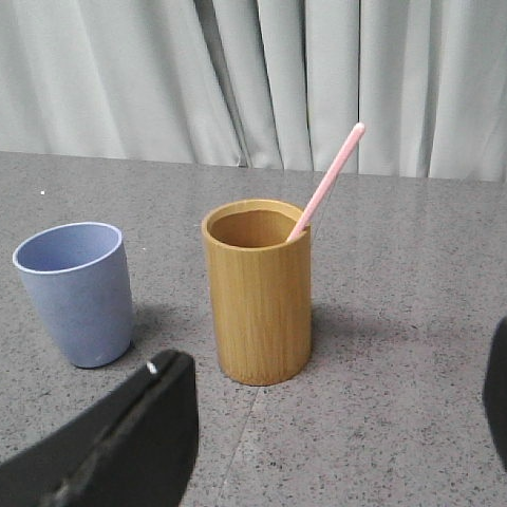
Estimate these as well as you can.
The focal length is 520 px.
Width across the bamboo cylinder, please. 3.0 inches
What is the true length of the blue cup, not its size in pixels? 4.7 inches
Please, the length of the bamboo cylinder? 5.9 inches
